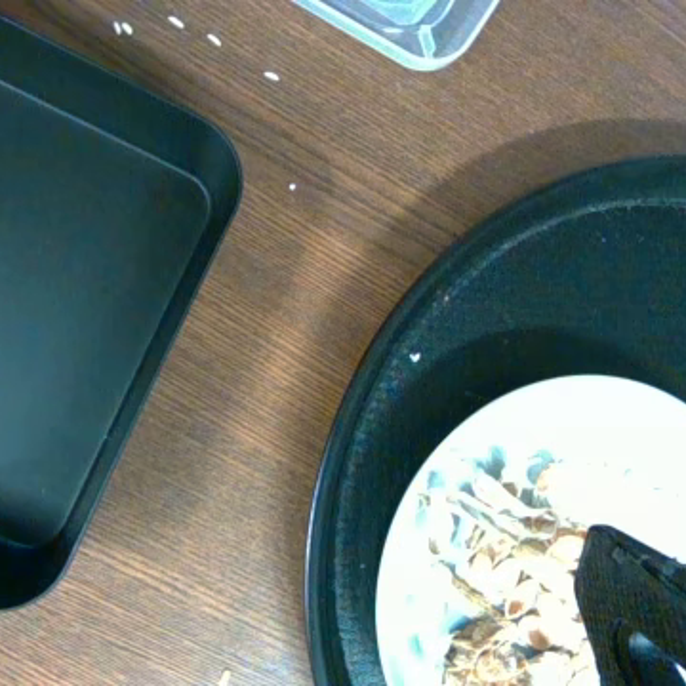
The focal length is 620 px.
is the shallow black tray seen at 618,279 more right than the gripper fingers
Reply YES or NO.
YES

What's the z-distance of the shallow black tray seen at 618,279 from the camera? Tell me briefly.
Depth: 289 mm.

